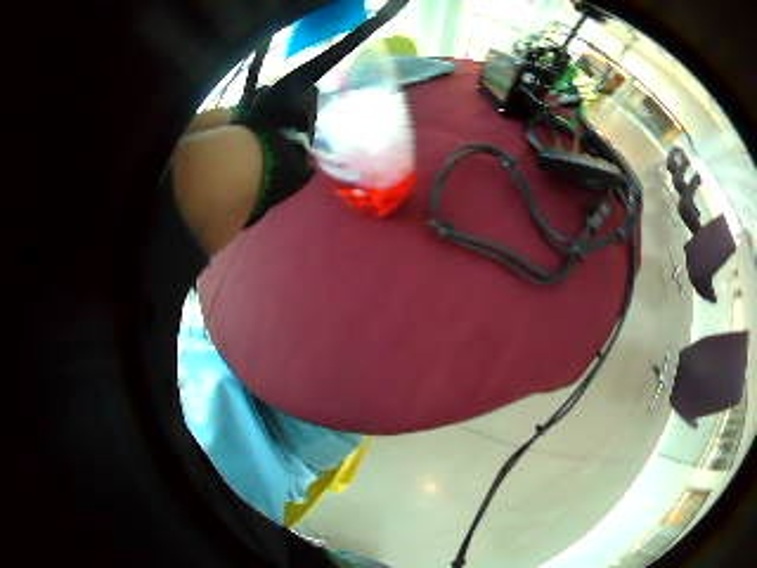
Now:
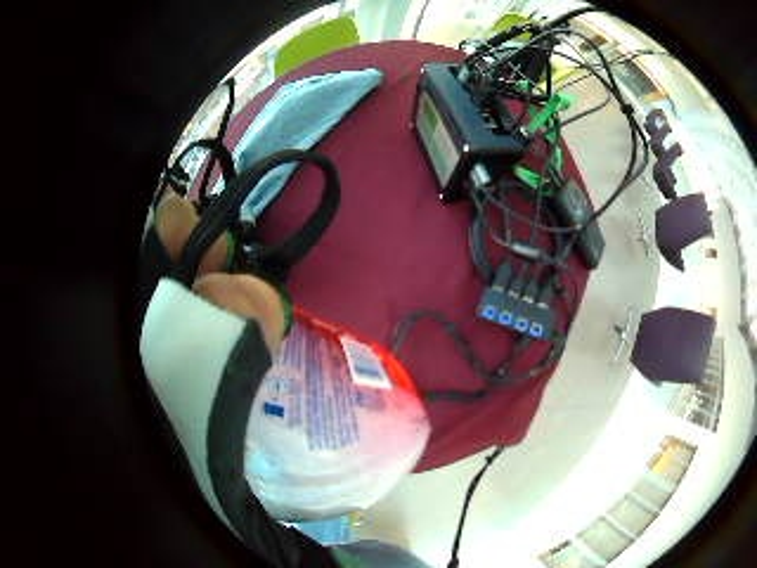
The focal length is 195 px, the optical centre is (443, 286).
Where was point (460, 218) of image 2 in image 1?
[520, 125]
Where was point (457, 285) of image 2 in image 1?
[524, 152]
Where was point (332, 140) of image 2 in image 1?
[424, 81]
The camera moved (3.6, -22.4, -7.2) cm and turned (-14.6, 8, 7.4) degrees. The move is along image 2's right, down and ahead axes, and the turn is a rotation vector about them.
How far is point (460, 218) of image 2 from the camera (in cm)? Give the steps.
In image 1: (520, 125)
Lens distortion: too large to triangulate
Depth ≈ 22.6 cm
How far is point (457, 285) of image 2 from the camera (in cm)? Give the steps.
In image 1: (524, 152)
Lens distortion: too large to triangulate
Depth ≈ 22.6 cm
